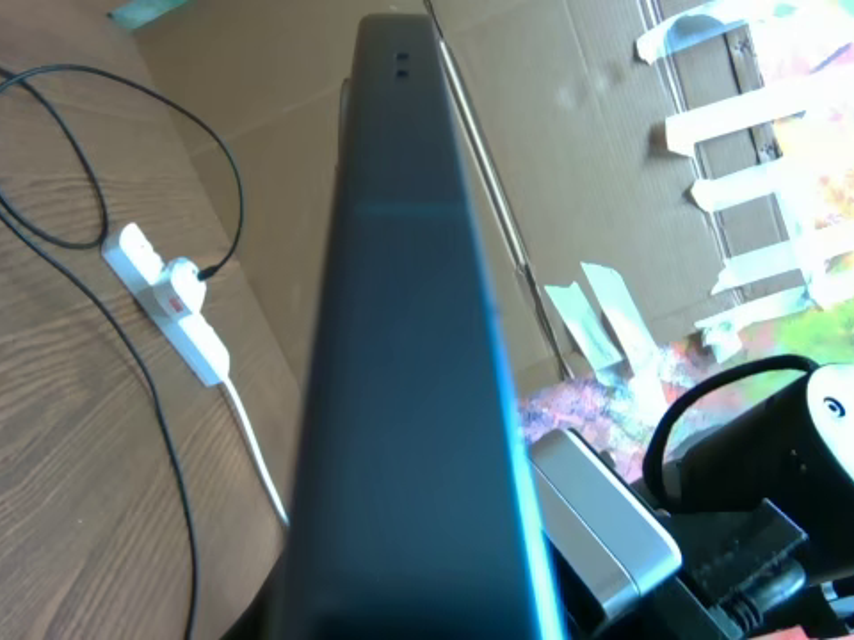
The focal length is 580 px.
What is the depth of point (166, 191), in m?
0.806
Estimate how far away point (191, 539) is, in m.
0.528
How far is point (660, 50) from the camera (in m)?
0.873
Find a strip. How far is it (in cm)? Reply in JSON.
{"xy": [845, 80], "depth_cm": 86.5}
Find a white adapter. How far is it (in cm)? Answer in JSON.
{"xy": [166, 287], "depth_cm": 59.5}
